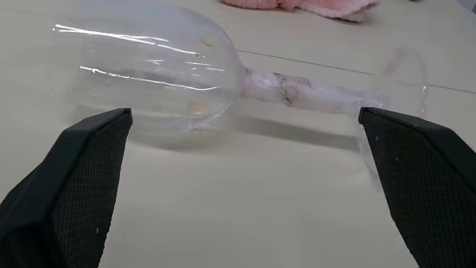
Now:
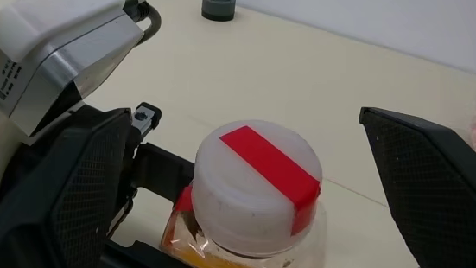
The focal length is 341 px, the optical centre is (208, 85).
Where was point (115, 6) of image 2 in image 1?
out of view
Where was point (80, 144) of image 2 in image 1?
on the gripper
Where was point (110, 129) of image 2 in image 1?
on the gripper
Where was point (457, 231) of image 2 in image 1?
on the gripper
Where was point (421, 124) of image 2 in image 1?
on the gripper
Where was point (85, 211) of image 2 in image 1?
on the gripper
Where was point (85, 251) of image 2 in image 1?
on the gripper
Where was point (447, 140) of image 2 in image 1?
on the gripper
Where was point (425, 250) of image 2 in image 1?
on the gripper
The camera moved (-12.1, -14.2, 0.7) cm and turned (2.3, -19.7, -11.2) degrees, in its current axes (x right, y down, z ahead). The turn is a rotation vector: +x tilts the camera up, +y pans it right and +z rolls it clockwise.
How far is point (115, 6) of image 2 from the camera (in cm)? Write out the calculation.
In image 1: out of view, so can't triangulate
Depth ~ 12.0 cm
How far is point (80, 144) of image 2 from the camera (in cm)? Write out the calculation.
In image 1: it moves with the camera, so can't triangulate
Depth ~ 7.2 cm
